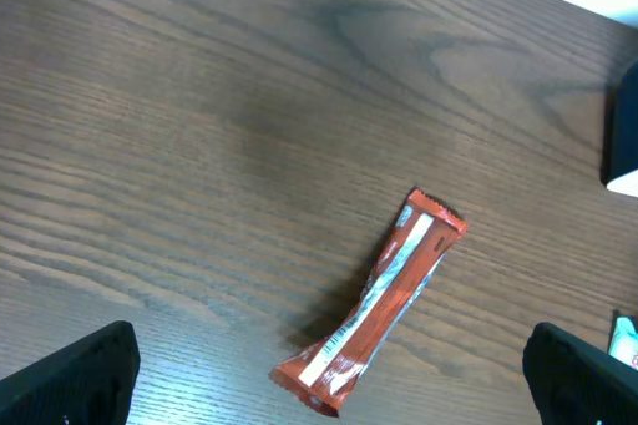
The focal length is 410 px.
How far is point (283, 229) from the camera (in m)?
0.299
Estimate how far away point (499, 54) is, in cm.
35.6
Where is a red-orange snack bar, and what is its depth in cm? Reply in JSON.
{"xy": [320, 374], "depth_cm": 25.7}
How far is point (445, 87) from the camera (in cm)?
34.1
